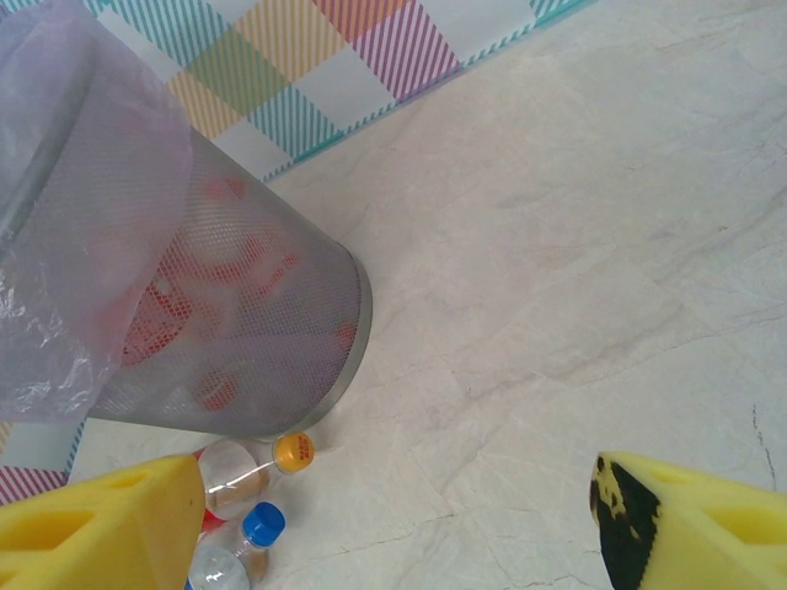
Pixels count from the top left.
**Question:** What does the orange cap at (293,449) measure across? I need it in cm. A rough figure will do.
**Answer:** about 3 centimeters

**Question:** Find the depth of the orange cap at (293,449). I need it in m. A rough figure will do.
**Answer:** about 0.38 meters

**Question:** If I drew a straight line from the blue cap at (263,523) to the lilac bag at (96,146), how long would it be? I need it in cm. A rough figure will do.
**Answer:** about 29 centimeters

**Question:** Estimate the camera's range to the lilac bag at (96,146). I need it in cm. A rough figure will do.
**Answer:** about 25 centimeters

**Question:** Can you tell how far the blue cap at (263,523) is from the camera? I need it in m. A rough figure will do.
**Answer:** about 0.37 meters

